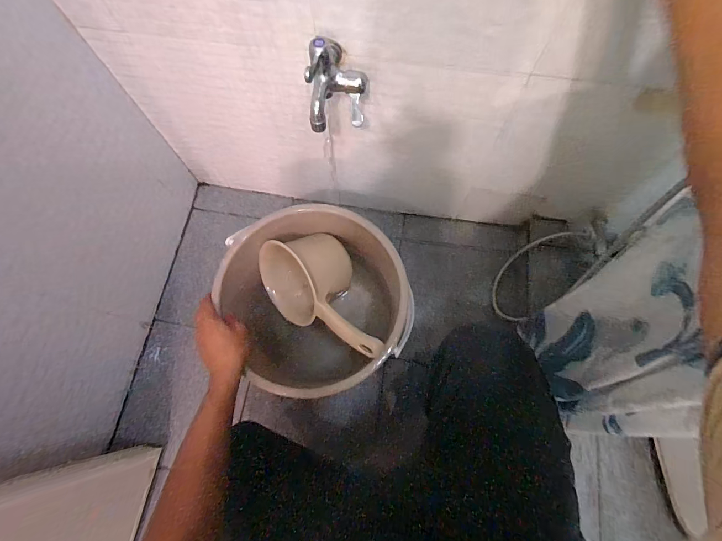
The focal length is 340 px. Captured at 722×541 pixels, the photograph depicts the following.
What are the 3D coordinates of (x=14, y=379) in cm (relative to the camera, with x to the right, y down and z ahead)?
(-49.9, 15.7, 49.2)

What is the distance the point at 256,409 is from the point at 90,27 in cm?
71.6

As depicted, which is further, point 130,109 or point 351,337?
point 130,109

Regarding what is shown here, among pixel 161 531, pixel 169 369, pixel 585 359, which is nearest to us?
pixel 161 531

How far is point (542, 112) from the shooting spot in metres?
0.519

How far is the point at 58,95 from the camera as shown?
50.7 cm

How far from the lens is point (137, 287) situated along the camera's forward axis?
708 mm

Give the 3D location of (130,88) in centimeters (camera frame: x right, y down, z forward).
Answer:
(-41.4, -32.7, 61.6)

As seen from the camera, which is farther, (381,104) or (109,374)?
(109,374)

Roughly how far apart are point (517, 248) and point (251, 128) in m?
0.622

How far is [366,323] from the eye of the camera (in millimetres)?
746

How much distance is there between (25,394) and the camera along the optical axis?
0.516 meters

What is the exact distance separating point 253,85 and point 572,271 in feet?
2.310

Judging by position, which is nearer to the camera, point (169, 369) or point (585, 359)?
point (585, 359)

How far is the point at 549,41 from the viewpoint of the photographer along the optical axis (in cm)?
42.0

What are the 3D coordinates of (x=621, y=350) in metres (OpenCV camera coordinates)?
(0.327, 0.101, 0.430)

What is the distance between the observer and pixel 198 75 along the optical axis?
574 mm

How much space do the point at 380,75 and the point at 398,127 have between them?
0.350ft

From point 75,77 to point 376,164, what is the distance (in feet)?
1.673

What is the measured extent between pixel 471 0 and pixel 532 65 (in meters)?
0.124

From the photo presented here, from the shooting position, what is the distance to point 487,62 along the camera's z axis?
0.459m

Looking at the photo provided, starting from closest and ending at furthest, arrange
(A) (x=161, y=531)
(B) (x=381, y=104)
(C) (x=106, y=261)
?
(A) (x=161, y=531)
(B) (x=381, y=104)
(C) (x=106, y=261)

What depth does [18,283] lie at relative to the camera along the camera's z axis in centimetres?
47.2
